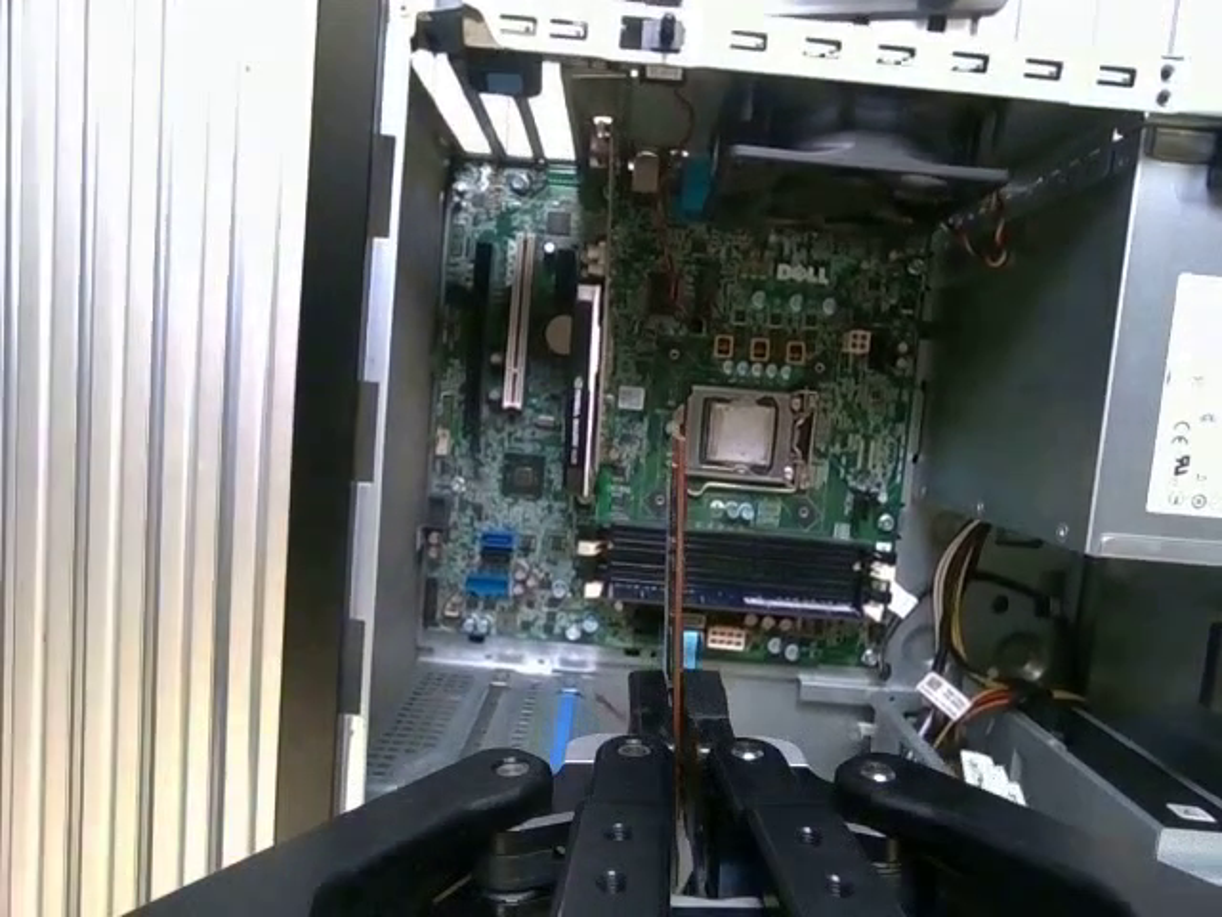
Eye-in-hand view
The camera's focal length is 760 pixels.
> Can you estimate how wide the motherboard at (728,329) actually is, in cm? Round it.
25
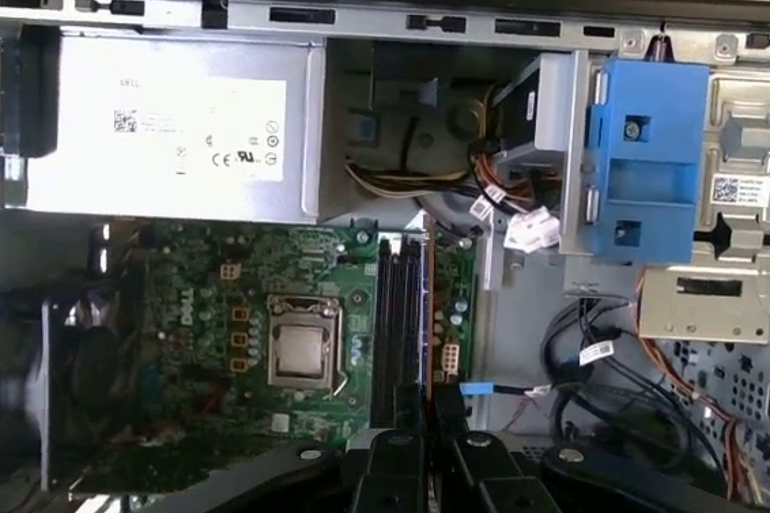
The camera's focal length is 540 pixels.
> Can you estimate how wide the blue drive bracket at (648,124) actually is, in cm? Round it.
4
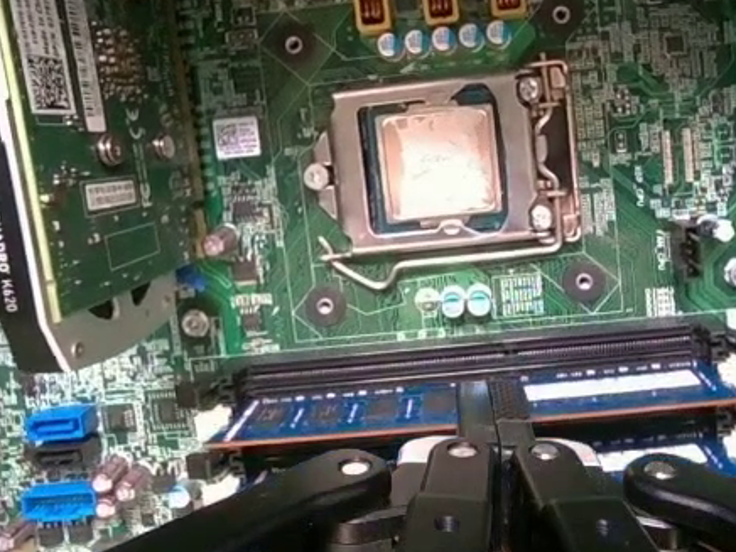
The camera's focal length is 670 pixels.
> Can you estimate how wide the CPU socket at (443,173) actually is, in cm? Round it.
5
